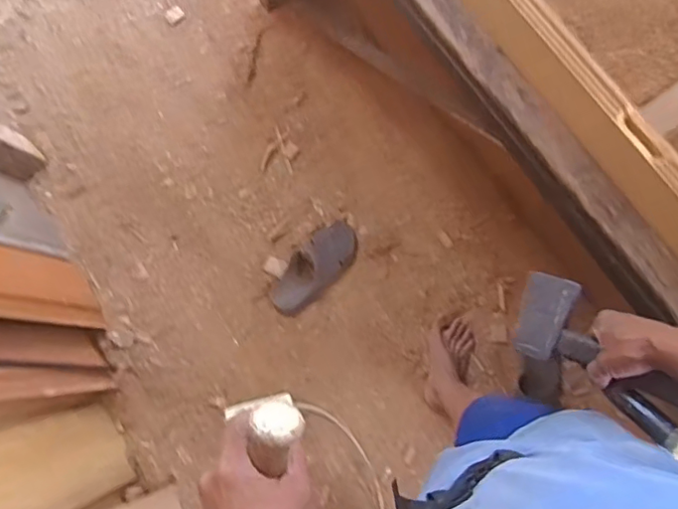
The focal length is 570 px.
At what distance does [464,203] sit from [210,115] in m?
0.749

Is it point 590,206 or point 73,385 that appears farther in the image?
point 73,385

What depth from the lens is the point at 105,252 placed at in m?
1.513

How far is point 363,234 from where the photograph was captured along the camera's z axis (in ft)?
4.926

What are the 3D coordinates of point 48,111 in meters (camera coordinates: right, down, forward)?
(-0.811, -0.398, 1.641)

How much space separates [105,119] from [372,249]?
0.847m

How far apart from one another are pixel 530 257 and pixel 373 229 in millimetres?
409

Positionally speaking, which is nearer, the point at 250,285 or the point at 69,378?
the point at 69,378

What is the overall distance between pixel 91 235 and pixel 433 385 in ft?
3.164

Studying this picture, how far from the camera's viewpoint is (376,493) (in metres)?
1.290

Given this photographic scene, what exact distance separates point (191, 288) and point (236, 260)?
0.439ft

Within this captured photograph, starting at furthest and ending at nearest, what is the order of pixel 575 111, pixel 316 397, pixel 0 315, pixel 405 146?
pixel 405 146
pixel 316 397
pixel 0 315
pixel 575 111

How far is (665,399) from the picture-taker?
637 millimetres

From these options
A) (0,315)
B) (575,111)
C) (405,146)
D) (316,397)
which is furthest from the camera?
(405,146)

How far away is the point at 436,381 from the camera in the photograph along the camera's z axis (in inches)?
51.58

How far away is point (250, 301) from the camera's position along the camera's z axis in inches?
57.73

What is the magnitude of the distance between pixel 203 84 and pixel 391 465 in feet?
3.777

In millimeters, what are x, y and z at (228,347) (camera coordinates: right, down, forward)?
(-271, 230, 1425)

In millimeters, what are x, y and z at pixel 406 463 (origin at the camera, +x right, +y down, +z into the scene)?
(157, 485, 1312)

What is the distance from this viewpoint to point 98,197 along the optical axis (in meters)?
1.576

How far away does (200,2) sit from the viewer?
5.615 ft

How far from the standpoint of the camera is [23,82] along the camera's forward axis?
1.730 meters
